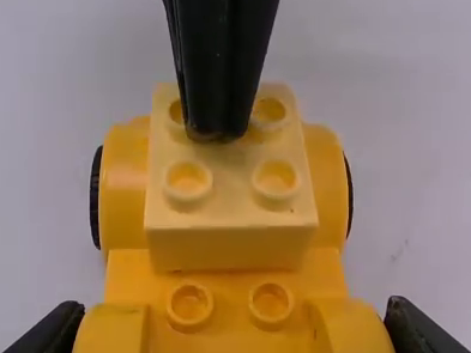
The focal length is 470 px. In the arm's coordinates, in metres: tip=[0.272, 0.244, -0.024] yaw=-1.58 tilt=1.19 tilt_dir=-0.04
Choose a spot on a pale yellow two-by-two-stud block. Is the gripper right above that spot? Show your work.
Pale yellow two-by-two-stud block: at (231, 208)
Going straight down, the gripper lands at: (233, 327)
Offset right in the picture ≈ -0.002 m
Offset up in the picture ≈ 0.014 m
Picture right, in the arm's axes = (cos(yaw), sin(yaw)) = (cos(-1.58), sin(-1.58)) = (-0.009, -1.000)
Picture up, in the arm's axes = (-sin(yaw), cos(yaw)) = (1.000, -0.009)
Move = offset right × picture right + offset up × picture up = -0.002 × (-0.009, -1.000) + 0.014 × (1.000, -0.009) = (0.014, 0.002) m
Target = tip + move = (0.272, 0.244) + (0.014, 0.002) = (0.286, 0.246) m
Distance to move = √(0.014² + 0.002²) = 0.014 m
Lined up (within 0.02 m)? 0.014 < 0.02, so yes
